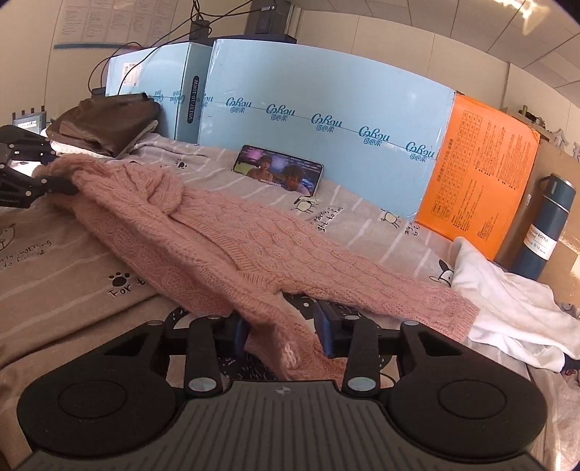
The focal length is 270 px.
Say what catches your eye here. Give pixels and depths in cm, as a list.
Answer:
- phone [277,169]: 48.1 cm
- sleeve [417,294]: 24.2 cm
- white garment [507,301]: 24.1 cm
- blue box [326,98]: 42.5 cm

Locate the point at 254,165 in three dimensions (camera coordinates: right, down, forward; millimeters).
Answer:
(-48, -141, 489)

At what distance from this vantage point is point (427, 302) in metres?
0.231

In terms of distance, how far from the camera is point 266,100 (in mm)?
457

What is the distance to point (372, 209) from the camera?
0.444 metres

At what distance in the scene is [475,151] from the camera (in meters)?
0.396

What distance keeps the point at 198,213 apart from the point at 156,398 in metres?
0.273

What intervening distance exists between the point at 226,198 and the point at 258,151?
0.185 meters

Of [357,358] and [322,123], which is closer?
[357,358]

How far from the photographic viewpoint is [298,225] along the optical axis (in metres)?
0.315

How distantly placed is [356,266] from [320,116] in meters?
0.298

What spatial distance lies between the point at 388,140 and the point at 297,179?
178 millimetres

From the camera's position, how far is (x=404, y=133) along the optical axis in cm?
41.0

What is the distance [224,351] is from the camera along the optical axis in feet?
0.267

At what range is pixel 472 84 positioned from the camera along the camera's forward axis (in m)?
2.588

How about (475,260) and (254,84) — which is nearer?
(475,260)

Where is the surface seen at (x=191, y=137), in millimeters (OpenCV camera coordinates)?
(-218, -256, 606)

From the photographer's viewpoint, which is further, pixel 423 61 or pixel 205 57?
pixel 423 61
